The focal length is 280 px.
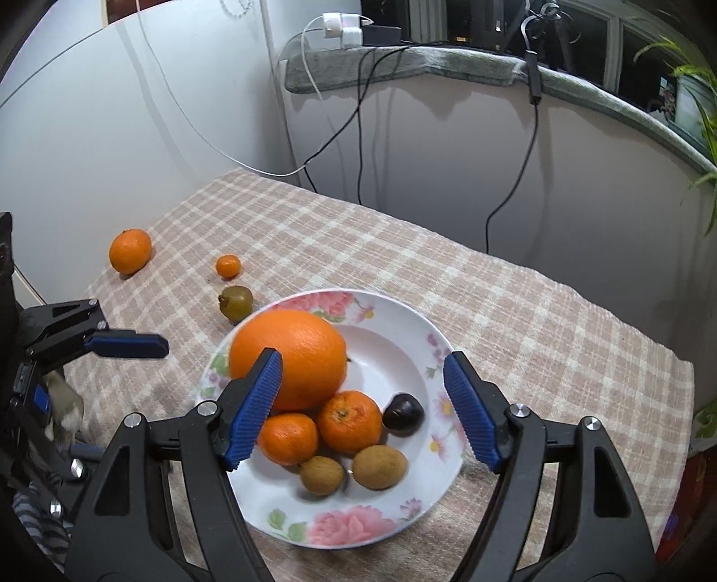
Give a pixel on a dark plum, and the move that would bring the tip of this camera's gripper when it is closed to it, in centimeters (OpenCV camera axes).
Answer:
(403, 414), offset (2.5, 4.2, 2.1)

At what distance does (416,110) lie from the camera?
1.146 feet

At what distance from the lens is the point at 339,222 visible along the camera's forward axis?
12.62 inches

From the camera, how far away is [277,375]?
112 mm

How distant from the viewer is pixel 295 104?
0.47 metres

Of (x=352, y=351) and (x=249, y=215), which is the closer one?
(x=352, y=351)

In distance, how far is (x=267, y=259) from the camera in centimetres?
29.0

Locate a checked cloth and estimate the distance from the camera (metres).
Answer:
(493, 305), 0.226 metres

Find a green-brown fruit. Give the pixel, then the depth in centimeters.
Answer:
(235, 302), 22.1 centimeters

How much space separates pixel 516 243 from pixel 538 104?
0.23 metres

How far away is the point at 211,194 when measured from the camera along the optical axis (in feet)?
1.37

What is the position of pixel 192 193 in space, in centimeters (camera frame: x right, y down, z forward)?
(-32.0, -17.1, 43.6)

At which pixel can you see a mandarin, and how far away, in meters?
(130, 251), 0.281 meters

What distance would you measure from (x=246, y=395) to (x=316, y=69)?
511 mm

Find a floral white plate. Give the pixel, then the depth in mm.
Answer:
[395,363], 187 mm

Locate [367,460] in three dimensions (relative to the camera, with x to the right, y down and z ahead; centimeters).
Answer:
(0.4, 9.5, 12.6)

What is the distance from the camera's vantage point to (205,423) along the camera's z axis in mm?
63

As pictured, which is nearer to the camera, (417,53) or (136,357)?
(136,357)

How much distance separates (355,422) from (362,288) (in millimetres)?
136

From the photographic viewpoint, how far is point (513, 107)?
0.26 metres

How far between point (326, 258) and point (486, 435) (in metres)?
0.24

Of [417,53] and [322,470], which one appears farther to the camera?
[417,53]
